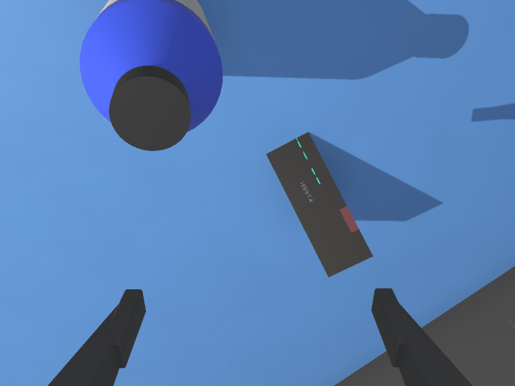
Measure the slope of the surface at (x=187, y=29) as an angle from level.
57 deg

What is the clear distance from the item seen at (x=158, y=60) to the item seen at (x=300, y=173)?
101 millimetres

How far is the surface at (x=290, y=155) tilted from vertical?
48 deg

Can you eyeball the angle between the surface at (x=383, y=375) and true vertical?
0 deg

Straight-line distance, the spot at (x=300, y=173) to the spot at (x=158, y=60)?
204 millimetres

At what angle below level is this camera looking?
54 deg

